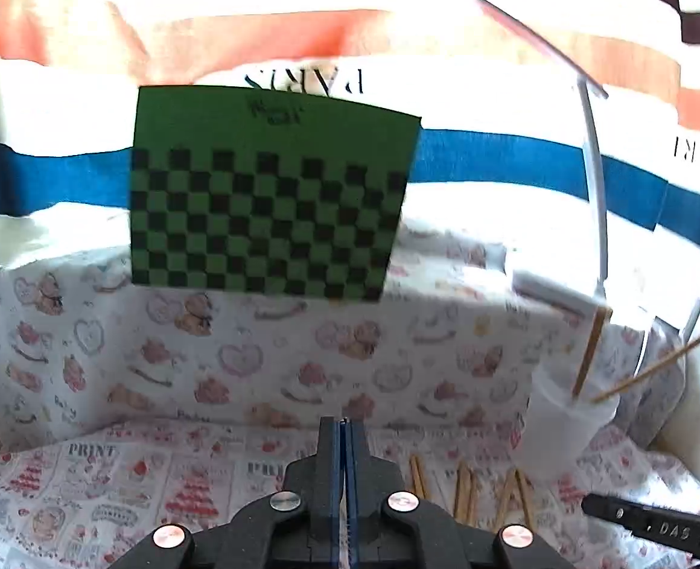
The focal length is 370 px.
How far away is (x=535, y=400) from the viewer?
300 mm

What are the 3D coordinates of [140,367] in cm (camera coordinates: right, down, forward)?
(-17.2, 6.4, 26.5)

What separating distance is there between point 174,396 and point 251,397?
6.9 cm

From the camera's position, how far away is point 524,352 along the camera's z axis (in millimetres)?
338

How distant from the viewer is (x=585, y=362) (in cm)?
23.3

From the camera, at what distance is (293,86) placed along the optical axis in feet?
1.076

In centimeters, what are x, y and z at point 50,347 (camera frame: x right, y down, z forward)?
(-26.1, 4.5, 24.2)

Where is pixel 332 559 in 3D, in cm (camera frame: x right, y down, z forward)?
(-0.3, 5.4, 5.9)

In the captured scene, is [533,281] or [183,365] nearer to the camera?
[183,365]

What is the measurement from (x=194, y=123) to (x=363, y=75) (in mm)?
220

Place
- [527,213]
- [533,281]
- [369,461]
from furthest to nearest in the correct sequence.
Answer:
[527,213] > [533,281] > [369,461]

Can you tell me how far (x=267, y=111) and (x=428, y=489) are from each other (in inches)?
12.15

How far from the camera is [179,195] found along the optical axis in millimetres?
203

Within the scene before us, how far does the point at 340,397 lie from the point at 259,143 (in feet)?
0.722

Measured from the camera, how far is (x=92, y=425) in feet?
0.857

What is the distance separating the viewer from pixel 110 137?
232 mm

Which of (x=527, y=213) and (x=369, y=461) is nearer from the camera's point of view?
(x=369, y=461)

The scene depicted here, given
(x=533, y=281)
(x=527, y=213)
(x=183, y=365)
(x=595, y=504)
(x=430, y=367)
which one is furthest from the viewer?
(x=527, y=213)

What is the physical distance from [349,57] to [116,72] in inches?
8.86

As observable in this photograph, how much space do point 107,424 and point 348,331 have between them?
23.8 cm

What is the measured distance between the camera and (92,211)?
0.261 meters

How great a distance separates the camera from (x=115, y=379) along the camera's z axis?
0.261m

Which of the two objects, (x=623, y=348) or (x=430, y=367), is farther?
(x=623, y=348)
